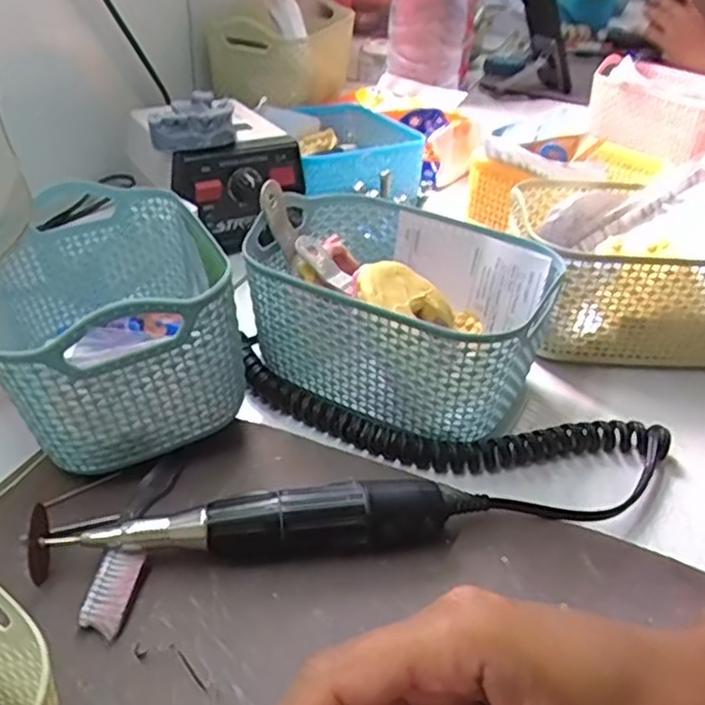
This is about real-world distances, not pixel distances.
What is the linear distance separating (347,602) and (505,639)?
0.12 meters

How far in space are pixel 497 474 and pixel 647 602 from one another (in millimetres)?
96

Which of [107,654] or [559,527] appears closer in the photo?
[107,654]

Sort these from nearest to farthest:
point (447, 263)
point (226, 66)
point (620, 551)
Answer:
point (620, 551) → point (447, 263) → point (226, 66)

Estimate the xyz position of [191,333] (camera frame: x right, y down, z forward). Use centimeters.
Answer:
(-7.2, -0.9, 31.3)

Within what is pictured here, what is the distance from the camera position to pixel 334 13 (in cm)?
79.8

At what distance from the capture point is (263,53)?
2.192 feet

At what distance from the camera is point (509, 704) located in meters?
0.18

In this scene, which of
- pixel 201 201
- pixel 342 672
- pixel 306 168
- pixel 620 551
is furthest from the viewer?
pixel 306 168

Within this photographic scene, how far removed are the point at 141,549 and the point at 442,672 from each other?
16.8cm

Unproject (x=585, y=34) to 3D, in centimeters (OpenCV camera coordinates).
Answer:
(41.0, -55.7, 123.1)

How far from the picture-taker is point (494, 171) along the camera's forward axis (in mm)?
569

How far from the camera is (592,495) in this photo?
36.0cm

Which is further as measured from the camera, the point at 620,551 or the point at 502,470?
the point at 502,470

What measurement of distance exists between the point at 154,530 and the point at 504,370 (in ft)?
0.59

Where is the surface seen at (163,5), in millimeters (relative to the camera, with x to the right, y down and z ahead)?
(-243, -444, 906)

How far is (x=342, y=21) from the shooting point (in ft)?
2.55

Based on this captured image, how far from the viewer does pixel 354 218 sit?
0.46m

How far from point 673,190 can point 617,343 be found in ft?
0.44

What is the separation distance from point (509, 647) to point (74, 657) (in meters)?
0.18

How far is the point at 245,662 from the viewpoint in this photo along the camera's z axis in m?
0.27

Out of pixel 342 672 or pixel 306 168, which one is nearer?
pixel 342 672

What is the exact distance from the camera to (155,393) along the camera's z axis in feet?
1.05
